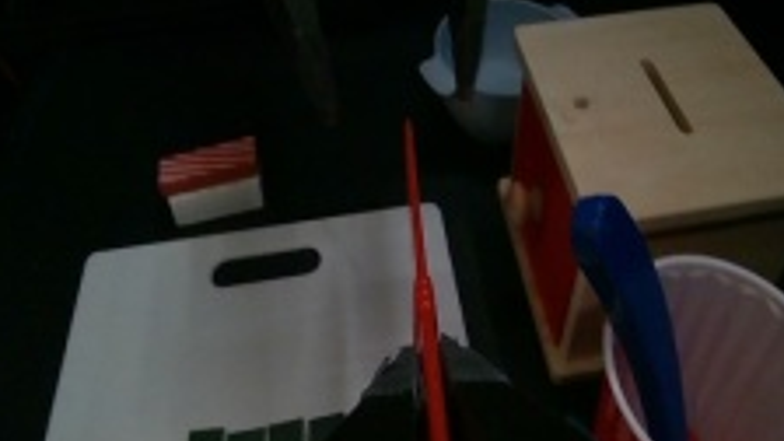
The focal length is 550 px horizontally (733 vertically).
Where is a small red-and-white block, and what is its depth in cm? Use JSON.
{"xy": [222, 180], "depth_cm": 39.3}
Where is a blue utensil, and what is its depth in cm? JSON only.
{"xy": [614, 253], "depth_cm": 21.4}
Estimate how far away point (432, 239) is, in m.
0.40
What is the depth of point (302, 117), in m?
0.49
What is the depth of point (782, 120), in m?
0.30
